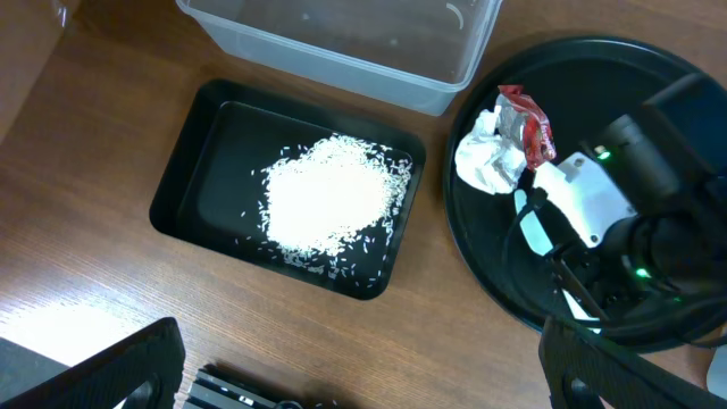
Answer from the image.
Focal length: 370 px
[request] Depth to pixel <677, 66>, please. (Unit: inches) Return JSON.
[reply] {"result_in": 17.0}
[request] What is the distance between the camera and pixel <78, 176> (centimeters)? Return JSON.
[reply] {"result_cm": 44.4}
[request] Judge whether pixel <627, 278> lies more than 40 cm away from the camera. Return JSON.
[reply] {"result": false}
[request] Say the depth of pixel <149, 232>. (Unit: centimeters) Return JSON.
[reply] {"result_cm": 43.0}
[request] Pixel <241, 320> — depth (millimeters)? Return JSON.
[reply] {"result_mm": 410}
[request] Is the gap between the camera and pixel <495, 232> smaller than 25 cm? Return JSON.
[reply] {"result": false}
